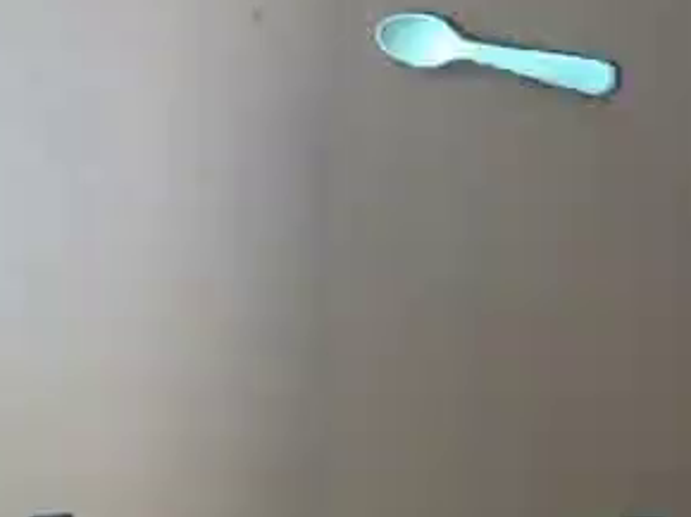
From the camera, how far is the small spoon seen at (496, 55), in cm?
Approx. 58.9 cm.
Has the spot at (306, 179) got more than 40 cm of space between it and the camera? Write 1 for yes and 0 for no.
1
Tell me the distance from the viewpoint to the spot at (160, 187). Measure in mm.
Approx. 630 mm.
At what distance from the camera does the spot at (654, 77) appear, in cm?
Approx. 58.5 cm.
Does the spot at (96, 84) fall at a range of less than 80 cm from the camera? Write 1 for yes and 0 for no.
1
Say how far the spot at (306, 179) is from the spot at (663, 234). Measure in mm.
Approx. 245 mm.
